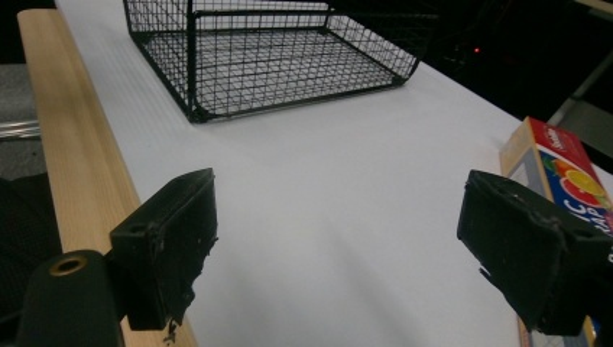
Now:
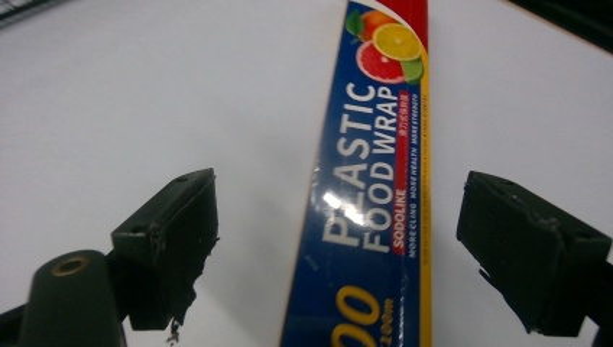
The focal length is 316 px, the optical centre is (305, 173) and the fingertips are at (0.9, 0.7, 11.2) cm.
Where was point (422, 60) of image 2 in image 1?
[608, 198]
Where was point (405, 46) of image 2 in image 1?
[592, 187]
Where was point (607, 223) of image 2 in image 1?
out of view
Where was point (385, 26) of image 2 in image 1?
[571, 171]
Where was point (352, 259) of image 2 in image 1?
out of view
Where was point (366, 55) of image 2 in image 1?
[567, 185]
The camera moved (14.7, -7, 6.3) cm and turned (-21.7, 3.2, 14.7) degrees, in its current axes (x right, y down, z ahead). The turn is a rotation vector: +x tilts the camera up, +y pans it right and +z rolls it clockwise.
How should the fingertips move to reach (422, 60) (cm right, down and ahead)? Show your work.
Same point in image 1: (608, 198)
Lens distortion: small
Corrected for the turn = (608, 198) rotated by (21.7, -3.2, -14.7) degrees = (582, -2)
Parallax in x = 582 - 422 = 160 px
Pixels from centre = 582 - 305 = 277 px
Depth = (focal length * move right - pixels from centre * move ahead) / parallax = (316 * 14.7 - 277 * 6.3) / 160 = (4645.2 - 1745.1) / 160 = 2900.1 / 160 = 18.1 cm
Right of the camera = (x - centre x) * depth / focal length = (422 - 305) * 18.1 / 316 = 6.7 cm
Down from the camera = (y - centre y) * depth / focal length = (60 - 173) * 18.1 / 316 = -6.5 cm
Offset = (right, down, depth) - fingertips = (6.7, -6.5, 18.1) - (0.9, 0.7, 11.2) = (5.8, -7.2, 6.9) cm
Would the fingertips close on that exact spot? no
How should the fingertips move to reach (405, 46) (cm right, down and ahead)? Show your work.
Same point in image 1: (592, 187)
Lens distortion: small
Corrected for the turn = (592, 187) rotated by (21.7, -3.2, -14.7) degrees = (567, -11)
Parallax in x = 567 - 405 = 162 px
Pixels from centre = 567 - 305 = 262 px
Depth = (focal length * move right - pixels from centre * move ahead) / parallax = (316 * 14.7 - 262 * 6.3) / 162 = (4645.2 - 1650.6) / 162 = 2994.6 / 162 = 18.5 cm
Right of the camera = (x - centre x) * depth / focal length = (405 - 305) * 18.5 / 316 = 5.9 cm
Down from the camera = (y - centre y) * depth / focal length = (46 - 173) * 18.5 / 316 = -7.4 cm
Offset = (right, down, depth) - fingertips = (5.9, -7.4, 18.5) - (0.9, 0.7, 11.2) = (5.0, -8.1, 7.3) cm
Would the fingertips close on that exact spot? no
